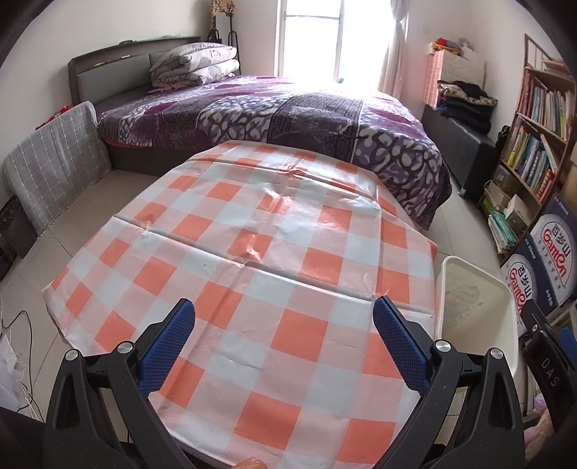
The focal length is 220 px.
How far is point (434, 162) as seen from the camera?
0.509 metres

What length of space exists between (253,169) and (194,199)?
5.87 inches

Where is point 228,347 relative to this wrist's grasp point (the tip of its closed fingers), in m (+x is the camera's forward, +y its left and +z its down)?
(0.097, 0.064, 0.089)

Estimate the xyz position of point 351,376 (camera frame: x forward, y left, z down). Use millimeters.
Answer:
(208, -76, 156)

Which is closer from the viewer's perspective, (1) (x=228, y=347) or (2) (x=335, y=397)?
(2) (x=335, y=397)

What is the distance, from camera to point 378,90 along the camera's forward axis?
1.822 meters

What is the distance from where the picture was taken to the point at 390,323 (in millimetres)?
91

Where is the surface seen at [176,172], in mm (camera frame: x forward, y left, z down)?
(489, 268, -163)

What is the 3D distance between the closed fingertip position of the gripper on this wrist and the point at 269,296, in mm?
155

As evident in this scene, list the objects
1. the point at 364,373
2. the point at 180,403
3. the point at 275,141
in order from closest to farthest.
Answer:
the point at 180,403 → the point at 364,373 → the point at 275,141

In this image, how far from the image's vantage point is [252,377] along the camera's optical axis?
0.206m

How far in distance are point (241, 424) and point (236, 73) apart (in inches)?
122.58

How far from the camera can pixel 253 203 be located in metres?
0.410

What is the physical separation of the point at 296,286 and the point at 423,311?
19.3 cm

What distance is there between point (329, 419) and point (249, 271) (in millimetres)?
219

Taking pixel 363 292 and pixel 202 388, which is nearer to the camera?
pixel 202 388

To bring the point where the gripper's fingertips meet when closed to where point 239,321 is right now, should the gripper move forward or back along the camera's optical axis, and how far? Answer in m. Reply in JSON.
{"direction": "forward", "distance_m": 0.122}

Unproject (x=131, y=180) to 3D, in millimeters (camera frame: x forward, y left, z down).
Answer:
(968, 832, -319)

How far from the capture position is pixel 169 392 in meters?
0.180

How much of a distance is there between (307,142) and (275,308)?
500mm

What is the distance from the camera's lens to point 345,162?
559mm

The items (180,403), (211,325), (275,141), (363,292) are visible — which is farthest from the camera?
(275,141)

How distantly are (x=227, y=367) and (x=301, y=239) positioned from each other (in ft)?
0.720

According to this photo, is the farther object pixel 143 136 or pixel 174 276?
pixel 143 136

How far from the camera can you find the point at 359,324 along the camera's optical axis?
10.03 inches

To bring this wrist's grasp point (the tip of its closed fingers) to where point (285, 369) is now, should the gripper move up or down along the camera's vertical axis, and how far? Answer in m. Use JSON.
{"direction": "down", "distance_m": 0.109}

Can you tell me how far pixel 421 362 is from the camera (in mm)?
61
